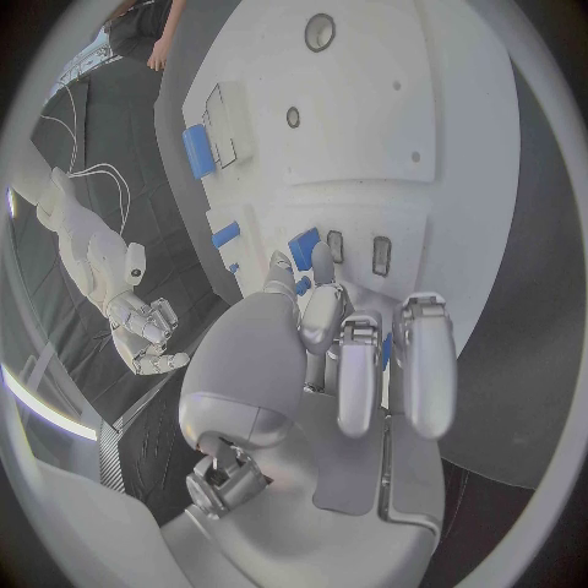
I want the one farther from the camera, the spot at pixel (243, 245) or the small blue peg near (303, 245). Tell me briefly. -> The spot at pixel (243, 245), it's more distant.
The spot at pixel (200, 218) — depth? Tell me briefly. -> That's 36.0 cm.
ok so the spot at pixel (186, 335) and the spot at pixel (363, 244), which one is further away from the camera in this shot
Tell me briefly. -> The spot at pixel (186, 335) lies farther out.
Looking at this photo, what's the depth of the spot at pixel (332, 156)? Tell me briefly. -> Looks like 9.0 cm.
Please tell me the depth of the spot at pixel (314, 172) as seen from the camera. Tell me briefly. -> I'd say 10.4 cm.
